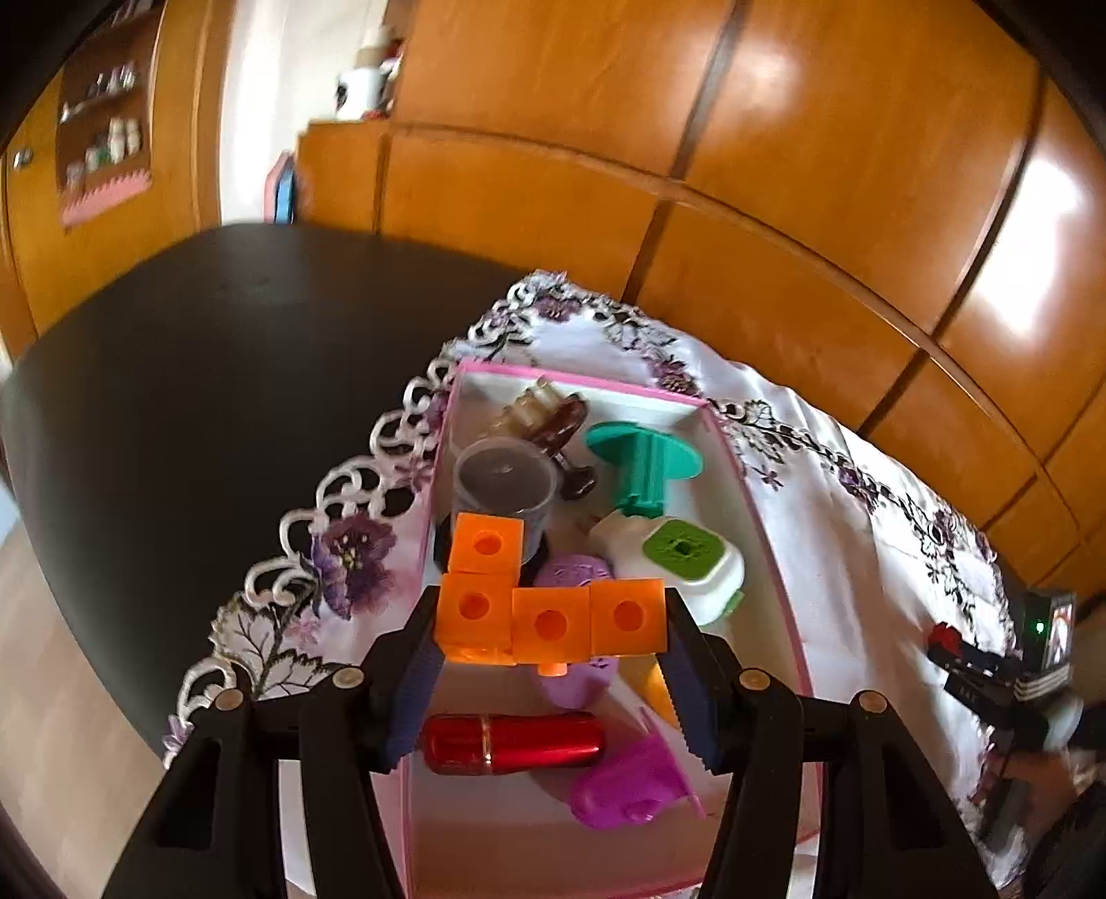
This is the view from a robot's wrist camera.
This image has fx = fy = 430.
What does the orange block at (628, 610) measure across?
Around 19 millimeters
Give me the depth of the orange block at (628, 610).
Around 104 millimeters
